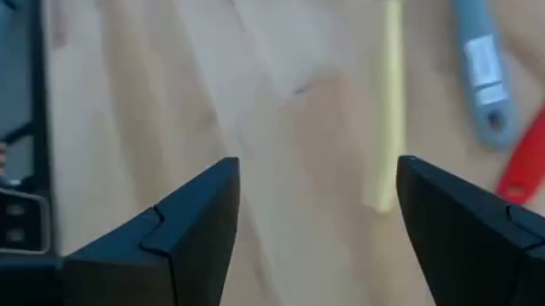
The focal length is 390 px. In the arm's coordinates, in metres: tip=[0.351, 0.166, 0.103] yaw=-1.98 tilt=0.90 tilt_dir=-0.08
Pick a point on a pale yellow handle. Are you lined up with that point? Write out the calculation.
Pale yellow handle: at (381, 192)
Spot straight below the gripper: (389, 237)
Offset right in the picture ≈ -0.002 m
Offset up in the picture ≈ 0.024 m
Picture right, in the arm's axes = (cos(yaw), sin(yaw)) = (cos(-1.98), sin(-1.98)) = (-0.398, -0.917)
Picture up, in the arm's axes = (-sin(yaw), cos(yaw)) = (0.917, -0.398)
Move = offset right × picture right + offset up × picture up = -0.002 × (-0.398, -0.917) + 0.024 × (0.917, -0.398) = (0.023, -0.008) m
Target = tip + move = (0.351, 0.166) + (0.023, -0.008) = (0.374, 0.158) m
Length of the move = √(0.023² + (-0.008)²) = 0.024 m
Lined up (within 0.02 m)? 0.024 ≥ 0.02, so no
